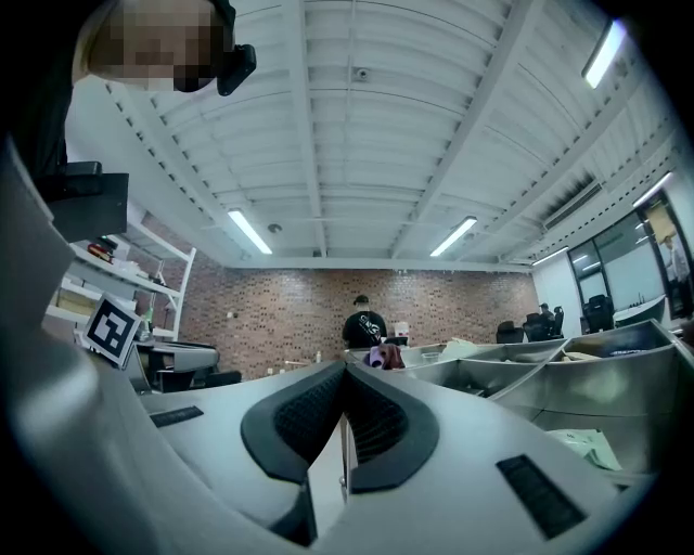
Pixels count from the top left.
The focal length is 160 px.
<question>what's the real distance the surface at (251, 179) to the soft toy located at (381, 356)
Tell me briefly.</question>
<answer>I'd say 2.65 m.</answer>
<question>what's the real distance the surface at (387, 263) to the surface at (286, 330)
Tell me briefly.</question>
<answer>I'd say 2.80 m.</answer>
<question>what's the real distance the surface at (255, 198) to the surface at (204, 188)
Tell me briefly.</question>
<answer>I'd say 0.84 m.</answer>
